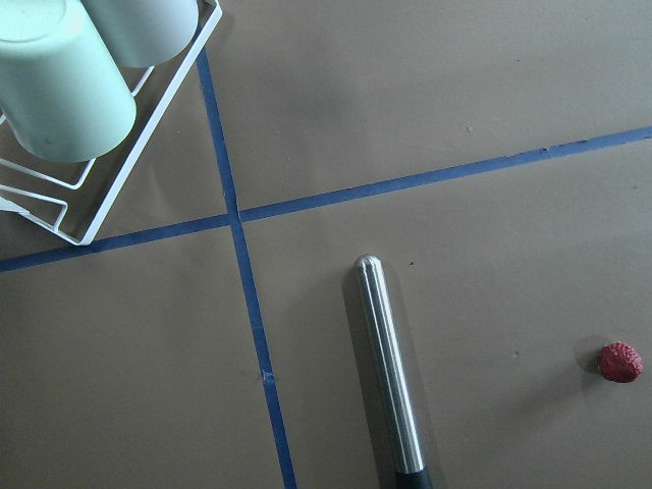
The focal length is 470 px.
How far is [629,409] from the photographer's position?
0.393 m

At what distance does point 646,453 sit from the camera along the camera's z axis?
15.47 inches

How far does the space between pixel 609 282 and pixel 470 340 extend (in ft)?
0.416

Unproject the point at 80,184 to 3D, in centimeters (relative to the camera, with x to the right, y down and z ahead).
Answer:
(-19.7, -5.0, 38.0)

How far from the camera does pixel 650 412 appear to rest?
15.50 inches

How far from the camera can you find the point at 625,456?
0.393 metres

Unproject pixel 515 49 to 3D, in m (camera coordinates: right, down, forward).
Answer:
(0.159, -0.166, 0.396)

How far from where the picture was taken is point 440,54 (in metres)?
0.395

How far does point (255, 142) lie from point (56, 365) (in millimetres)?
243

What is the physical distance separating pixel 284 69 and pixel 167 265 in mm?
188

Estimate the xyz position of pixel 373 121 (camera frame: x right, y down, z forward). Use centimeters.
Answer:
(3.9, -10.4, 39.3)

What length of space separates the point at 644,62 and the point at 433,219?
8.81 inches

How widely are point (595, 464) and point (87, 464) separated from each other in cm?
41.8

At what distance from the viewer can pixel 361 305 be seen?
0.388 m

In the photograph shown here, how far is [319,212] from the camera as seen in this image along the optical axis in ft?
1.284

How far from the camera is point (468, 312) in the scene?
39.2cm

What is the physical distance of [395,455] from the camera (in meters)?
0.377

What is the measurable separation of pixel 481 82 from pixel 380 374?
0.255 meters
